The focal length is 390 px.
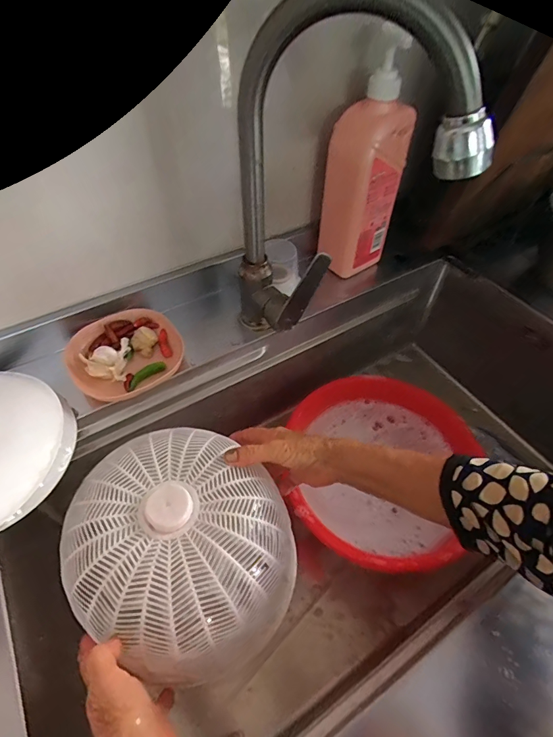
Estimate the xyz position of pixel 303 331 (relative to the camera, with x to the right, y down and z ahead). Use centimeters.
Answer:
(4.2, -5.6, 59.9)

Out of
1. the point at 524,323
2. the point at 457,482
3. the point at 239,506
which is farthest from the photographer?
the point at 524,323

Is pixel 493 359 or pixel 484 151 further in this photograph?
pixel 493 359

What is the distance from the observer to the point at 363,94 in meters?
0.457

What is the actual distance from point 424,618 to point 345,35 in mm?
719

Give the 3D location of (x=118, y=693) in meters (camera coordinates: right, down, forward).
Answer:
(-0.109, 0.224, 0.268)

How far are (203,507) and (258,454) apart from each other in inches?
2.88

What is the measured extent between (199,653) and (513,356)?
0.598 metres

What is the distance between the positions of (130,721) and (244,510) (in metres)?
0.163

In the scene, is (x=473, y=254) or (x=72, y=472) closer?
(x=72, y=472)

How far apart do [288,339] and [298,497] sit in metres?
0.224

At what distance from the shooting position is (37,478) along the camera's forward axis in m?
0.373

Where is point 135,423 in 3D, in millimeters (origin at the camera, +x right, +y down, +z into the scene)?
(-184, 72, 507)

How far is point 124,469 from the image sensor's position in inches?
15.31

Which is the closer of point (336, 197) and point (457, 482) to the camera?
point (457, 482)

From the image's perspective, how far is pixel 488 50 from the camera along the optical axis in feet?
1.584

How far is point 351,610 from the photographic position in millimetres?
498

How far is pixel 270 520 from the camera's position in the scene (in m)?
0.379

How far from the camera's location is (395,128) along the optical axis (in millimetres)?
443

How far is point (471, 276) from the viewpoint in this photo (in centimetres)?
60.8

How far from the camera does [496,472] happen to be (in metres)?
0.325

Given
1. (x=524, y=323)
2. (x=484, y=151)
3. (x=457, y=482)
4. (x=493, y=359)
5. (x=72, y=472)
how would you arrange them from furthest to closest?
(x=493, y=359) > (x=524, y=323) > (x=72, y=472) > (x=457, y=482) > (x=484, y=151)

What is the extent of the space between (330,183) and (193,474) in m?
0.407
